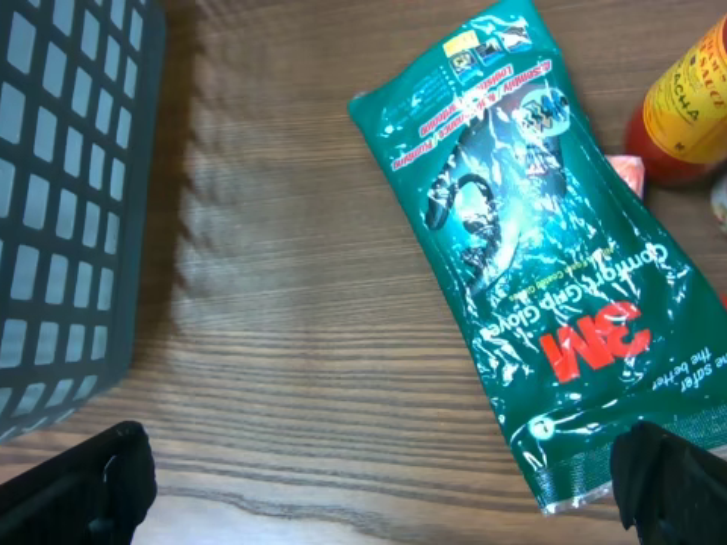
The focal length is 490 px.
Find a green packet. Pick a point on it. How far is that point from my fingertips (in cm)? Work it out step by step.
Where the fingertips would meet: at (385, 448), depth: about 9.5 cm
Green packet: at (609, 348), depth: about 27.1 cm
Ahead = object depth - fingertip depth = 27.1 - 9.5 = 17.6 cm
Right of the fingertips: about 12.2 cm
Down from the fingertips: about 0.8 cm
Distance = sqrt(ahead^2 + right^2 + down^2) = sqrt(17.6^2 + 12.2^2 + 0.8^2) = 21.4 cm
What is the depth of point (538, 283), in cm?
28.9
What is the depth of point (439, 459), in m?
0.316
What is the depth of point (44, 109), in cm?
25.1
